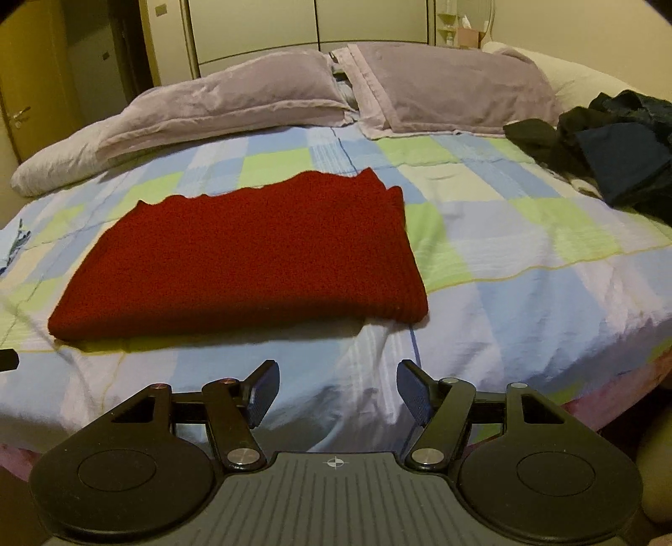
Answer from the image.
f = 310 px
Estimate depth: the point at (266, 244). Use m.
0.329m

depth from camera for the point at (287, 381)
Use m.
0.243m

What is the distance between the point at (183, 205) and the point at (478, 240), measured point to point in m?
0.412m

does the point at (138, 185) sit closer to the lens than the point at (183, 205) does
No

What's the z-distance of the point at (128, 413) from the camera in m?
0.069m

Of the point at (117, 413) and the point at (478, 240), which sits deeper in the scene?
The point at (478, 240)

